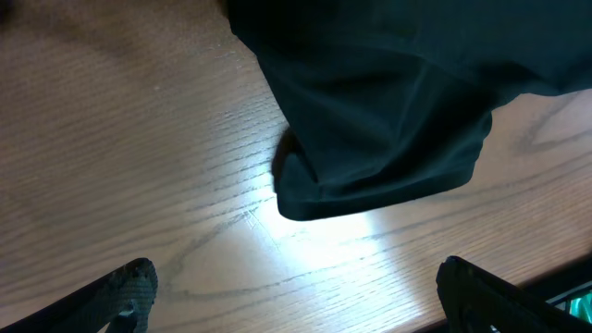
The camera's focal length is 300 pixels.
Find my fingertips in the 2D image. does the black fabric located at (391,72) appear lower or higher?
higher
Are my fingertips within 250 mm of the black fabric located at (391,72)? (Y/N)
Y
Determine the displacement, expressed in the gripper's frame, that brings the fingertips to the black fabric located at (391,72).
57 mm to the right, 43 mm up, 119 mm forward
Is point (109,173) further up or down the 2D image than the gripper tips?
up
